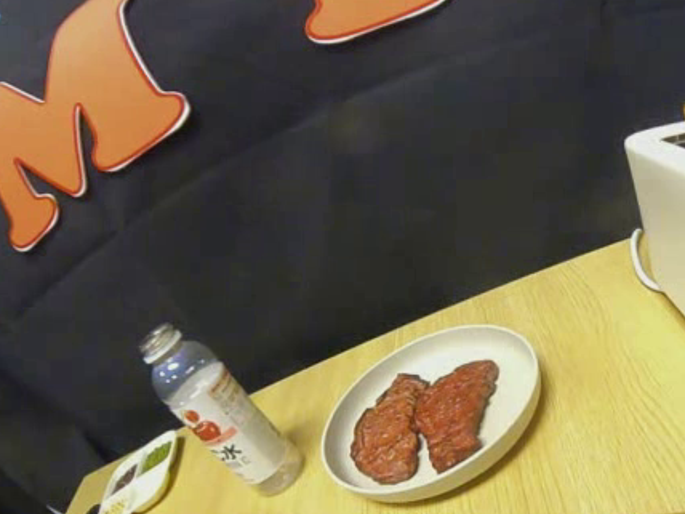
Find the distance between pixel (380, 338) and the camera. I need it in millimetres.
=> 611 mm
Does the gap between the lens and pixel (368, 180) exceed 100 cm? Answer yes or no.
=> no
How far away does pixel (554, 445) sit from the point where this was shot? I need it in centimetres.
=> 30.2 cm
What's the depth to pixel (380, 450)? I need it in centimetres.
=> 38.1 cm
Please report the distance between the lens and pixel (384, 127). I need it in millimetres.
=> 558 mm
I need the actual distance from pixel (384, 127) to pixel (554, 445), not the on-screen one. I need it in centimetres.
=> 41.2 cm
